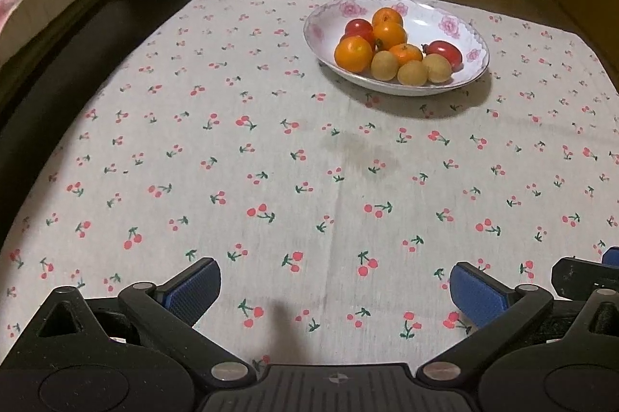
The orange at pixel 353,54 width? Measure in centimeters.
To fit around the orange at pixel 353,54, the fingers should spread 3.3 cm.
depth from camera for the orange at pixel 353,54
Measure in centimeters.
The orange at pixel 353,54 has a depth from the camera of 30.2 cm.
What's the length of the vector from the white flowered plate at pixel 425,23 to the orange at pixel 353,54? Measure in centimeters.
From the white flowered plate at pixel 425,23 to the orange at pixel 353,54 it is 14.3 cm.
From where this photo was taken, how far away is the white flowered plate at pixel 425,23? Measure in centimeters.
Along the camera's viewing axis, the white flowered plate at pixel 425,23 is 38.6 cm out.
